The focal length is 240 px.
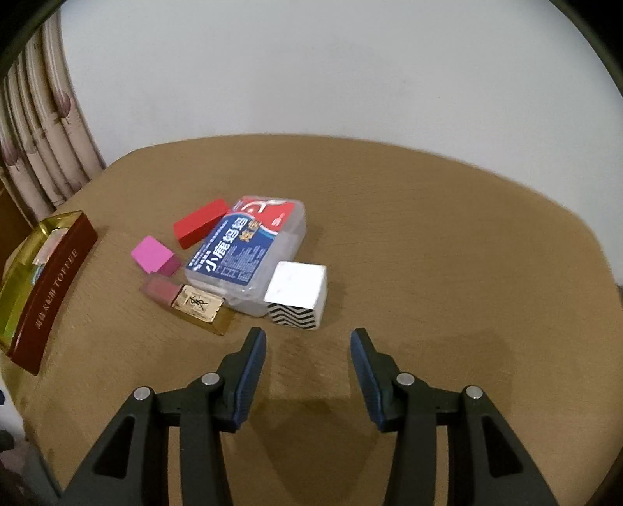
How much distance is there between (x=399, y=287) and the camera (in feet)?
0.58

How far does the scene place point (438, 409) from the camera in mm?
66

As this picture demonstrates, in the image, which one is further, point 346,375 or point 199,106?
point 199,106

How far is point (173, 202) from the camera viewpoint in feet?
0.88

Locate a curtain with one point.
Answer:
(35, 129)

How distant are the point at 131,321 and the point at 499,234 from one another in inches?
14.92

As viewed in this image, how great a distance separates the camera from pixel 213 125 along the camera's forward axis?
1.336ft

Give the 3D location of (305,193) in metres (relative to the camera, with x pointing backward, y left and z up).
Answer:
(-0.256, 0.006, 0.076)

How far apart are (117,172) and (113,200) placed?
0.571 feet

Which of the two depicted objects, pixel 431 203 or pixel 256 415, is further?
pixel 431 203

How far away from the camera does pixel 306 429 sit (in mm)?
115

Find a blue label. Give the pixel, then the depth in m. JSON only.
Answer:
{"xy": [249, 249], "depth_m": 0.164}

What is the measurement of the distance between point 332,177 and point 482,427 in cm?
27.6

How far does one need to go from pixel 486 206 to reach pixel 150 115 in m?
0.71

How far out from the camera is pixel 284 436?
11.2 centimetres

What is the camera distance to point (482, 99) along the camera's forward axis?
214mm

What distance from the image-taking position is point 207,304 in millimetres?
154

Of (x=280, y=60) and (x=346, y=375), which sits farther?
(x=280, y=60)

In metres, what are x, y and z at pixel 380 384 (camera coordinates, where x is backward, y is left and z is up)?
(-0.078, -0.025, -0.045)

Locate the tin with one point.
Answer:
(55,288)
